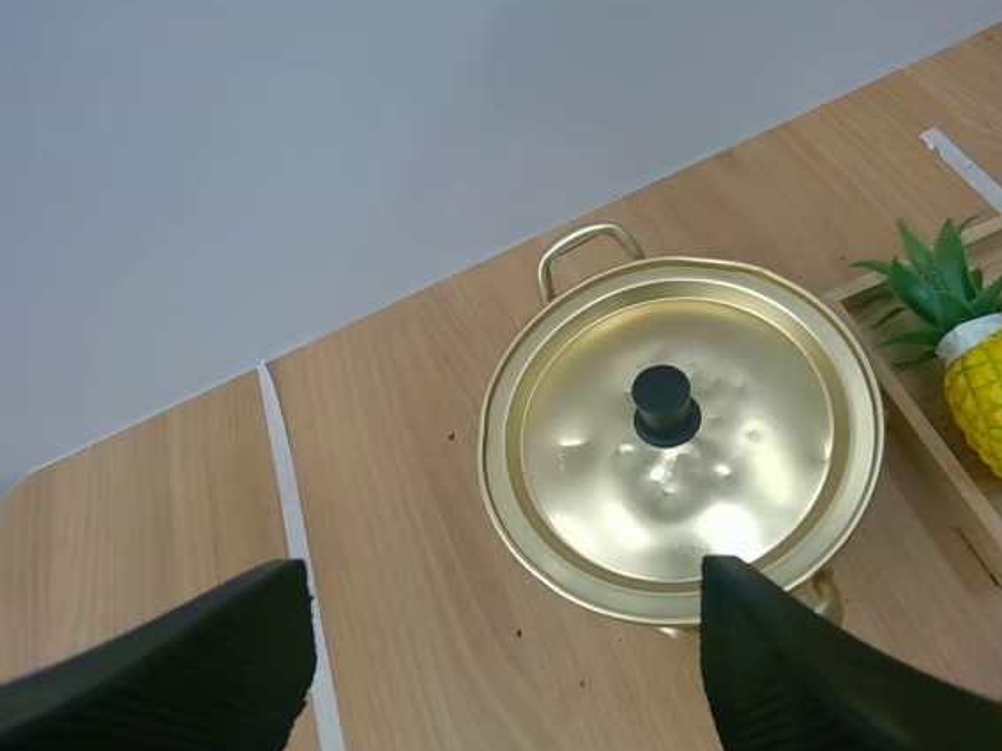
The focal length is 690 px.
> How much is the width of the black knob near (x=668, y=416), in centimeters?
2.3 cm.
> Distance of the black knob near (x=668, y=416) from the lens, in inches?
10.5 in.
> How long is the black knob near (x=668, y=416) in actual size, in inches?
1.3 in.
